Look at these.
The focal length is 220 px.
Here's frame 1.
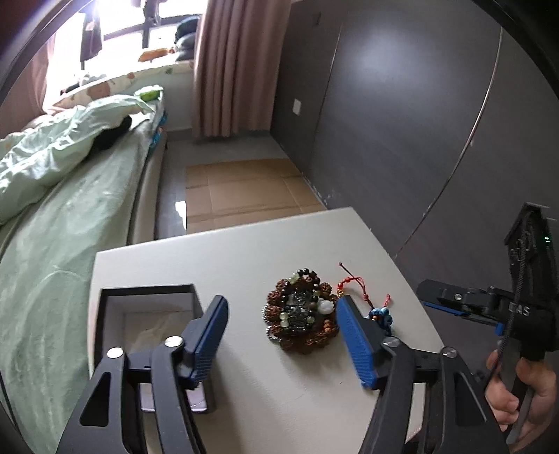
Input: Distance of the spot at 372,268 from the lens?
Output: around 28.8cm
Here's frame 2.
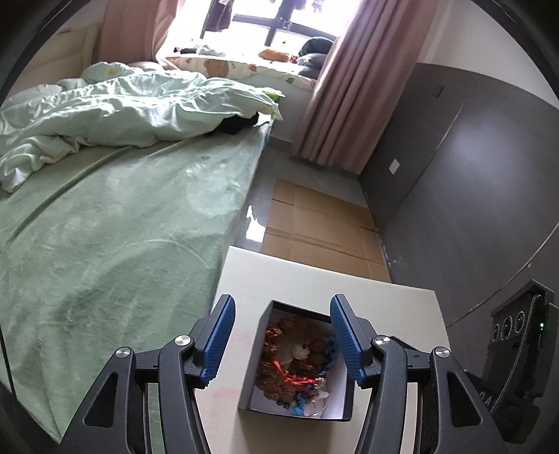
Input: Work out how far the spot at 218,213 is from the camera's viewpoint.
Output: around 36.1cm
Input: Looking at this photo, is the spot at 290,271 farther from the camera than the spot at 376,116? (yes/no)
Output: no
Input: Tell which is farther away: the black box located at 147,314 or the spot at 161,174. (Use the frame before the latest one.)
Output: the spot at 161,174
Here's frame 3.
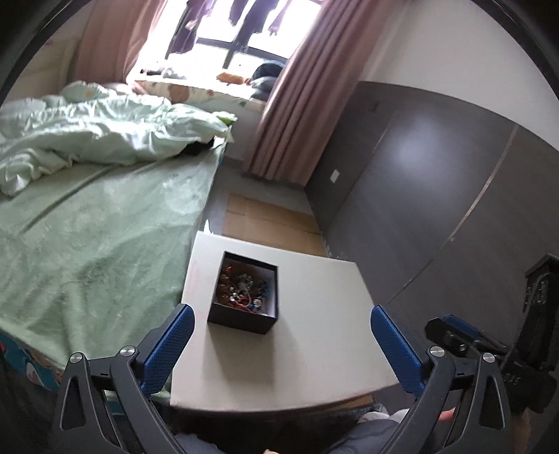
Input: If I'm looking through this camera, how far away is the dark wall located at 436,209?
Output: around 67.5cm
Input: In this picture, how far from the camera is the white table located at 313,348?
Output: around 34.9cm
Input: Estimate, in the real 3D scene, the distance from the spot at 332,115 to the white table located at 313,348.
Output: around 171.0cm
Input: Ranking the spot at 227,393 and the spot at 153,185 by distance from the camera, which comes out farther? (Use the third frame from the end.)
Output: the spot at 153,185
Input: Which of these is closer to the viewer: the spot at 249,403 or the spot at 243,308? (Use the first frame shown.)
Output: the spot at 249,403
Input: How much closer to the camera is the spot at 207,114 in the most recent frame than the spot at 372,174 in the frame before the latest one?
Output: 61.8cm
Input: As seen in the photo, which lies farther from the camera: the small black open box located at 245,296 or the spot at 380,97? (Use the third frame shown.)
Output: the spot at 380,97
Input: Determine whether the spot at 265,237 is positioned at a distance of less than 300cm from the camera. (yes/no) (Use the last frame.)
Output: yes
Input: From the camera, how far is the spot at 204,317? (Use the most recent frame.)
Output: around 31.7cm
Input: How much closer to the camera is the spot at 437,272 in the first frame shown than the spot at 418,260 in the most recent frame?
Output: 20.2cm
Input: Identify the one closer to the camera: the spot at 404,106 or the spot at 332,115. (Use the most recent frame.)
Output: the spot at 404,106
